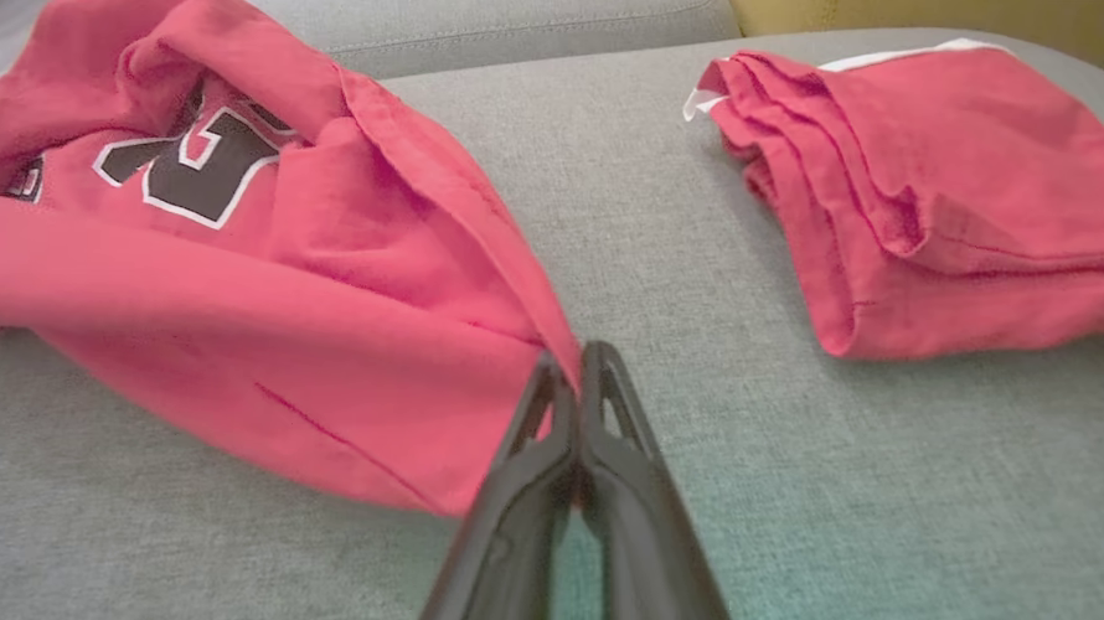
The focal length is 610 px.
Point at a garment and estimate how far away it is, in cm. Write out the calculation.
Position in the image: (237, 230)
Endpoints: (162, 416), (367, 80)
Apparent size = sqrt((367 - 162)^2 + (416 - 80)^2) = 394 px
Real size ≈ 11.3 cm
Depth = focal length * real size / apparent size = 610 * 11.3 / 394 = 17.5 cm
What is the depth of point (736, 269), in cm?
20.2
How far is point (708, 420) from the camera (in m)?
0.162
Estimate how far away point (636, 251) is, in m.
0.211
